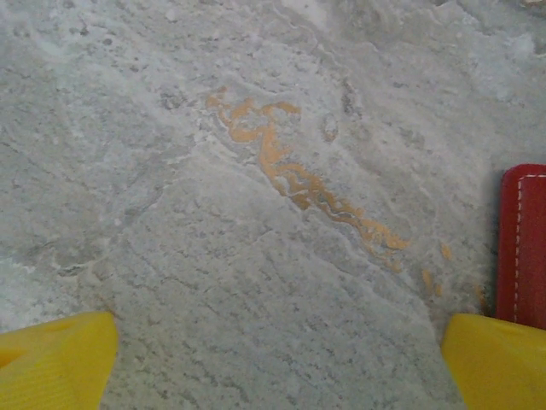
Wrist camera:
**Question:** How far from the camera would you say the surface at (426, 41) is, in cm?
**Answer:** approximately 9.6 cm

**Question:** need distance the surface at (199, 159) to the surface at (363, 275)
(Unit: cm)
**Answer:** approximately 5.8 cm

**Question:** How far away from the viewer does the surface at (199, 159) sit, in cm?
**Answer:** approximately 9.9 cm

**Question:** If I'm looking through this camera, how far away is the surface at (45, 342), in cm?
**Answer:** approximately 7.1 cm

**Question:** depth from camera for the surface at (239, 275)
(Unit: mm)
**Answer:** approximately 97 mm

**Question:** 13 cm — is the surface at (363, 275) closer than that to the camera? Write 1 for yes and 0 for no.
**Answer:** 1

